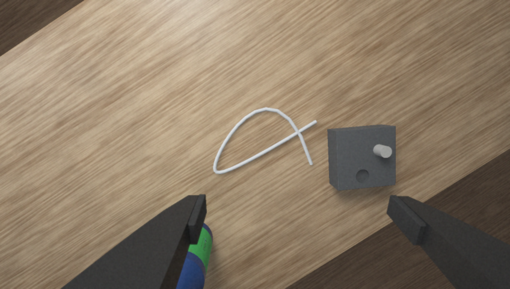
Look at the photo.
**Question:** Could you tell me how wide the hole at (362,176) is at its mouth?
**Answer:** 2.0 cm

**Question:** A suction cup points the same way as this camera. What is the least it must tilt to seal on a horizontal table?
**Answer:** 9 deg

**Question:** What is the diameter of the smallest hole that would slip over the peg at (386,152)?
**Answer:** 1.6 cm

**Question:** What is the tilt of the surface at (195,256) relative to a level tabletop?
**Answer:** 90 deg

